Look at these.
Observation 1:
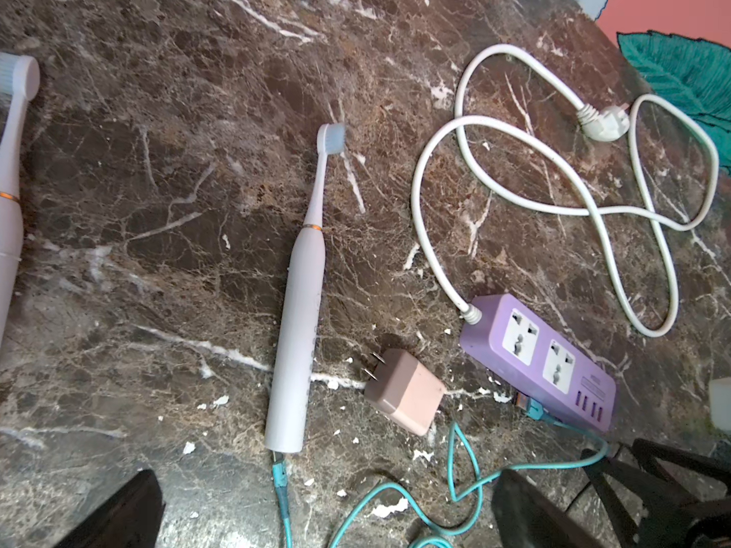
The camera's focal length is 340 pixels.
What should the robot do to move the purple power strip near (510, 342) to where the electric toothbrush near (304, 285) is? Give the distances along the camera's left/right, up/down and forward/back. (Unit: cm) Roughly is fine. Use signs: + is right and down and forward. (-16, -4, -5)
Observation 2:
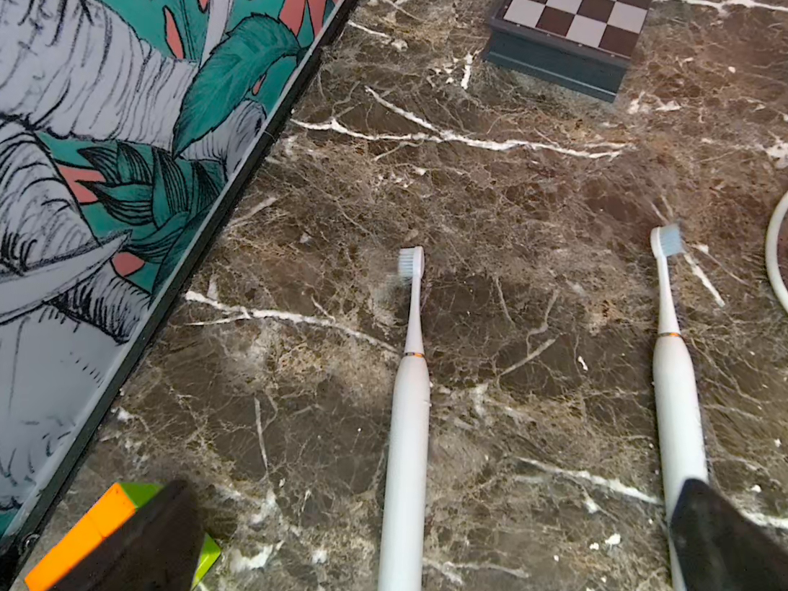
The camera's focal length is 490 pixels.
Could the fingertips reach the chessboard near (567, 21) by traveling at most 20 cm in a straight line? nope
